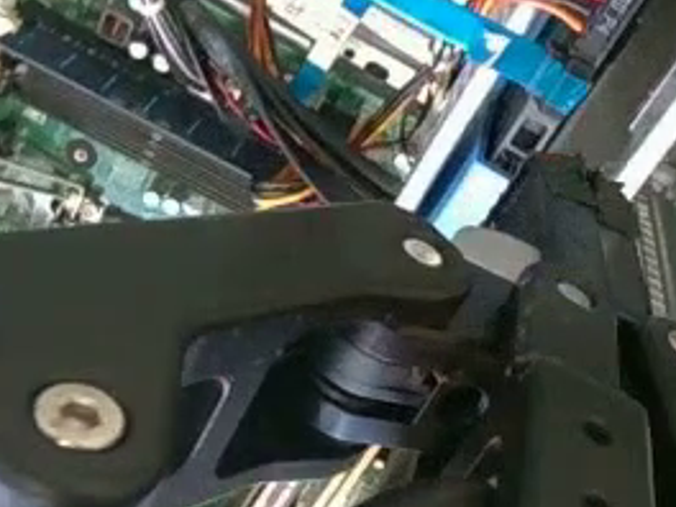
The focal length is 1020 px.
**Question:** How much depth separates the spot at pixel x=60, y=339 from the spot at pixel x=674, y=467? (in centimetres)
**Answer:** 2.5 cm

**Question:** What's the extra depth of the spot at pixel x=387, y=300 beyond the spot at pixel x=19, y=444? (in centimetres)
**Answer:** 3.6 cm

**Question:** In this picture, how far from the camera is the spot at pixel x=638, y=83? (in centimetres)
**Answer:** 21.1 cm

